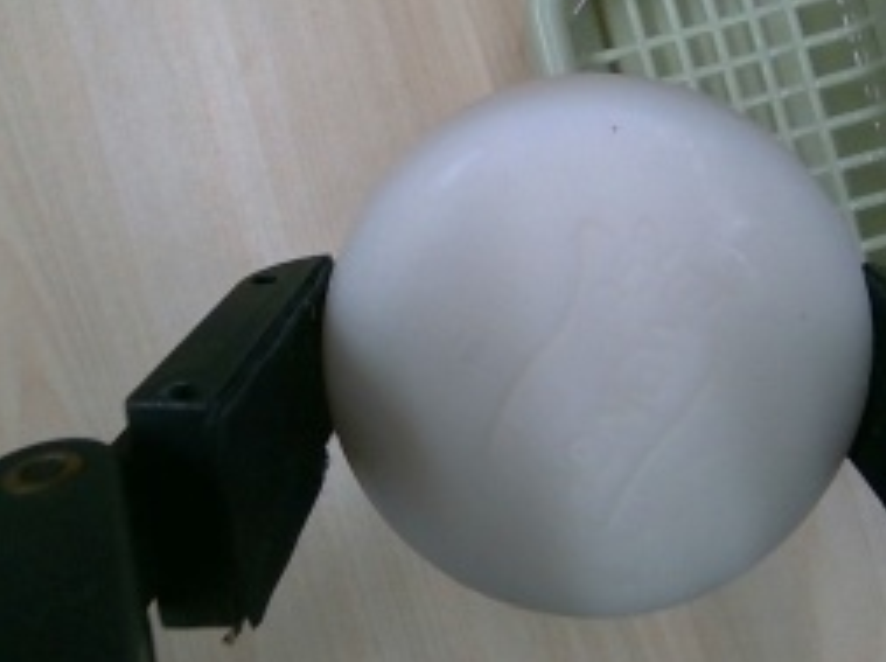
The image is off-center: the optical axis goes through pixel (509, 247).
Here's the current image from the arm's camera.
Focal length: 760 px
**Determine the vector, in centimeters, from the camera's origin to the white ball, with components along x right, y down, z forward.**
(0.9, 0.8, 7.7)

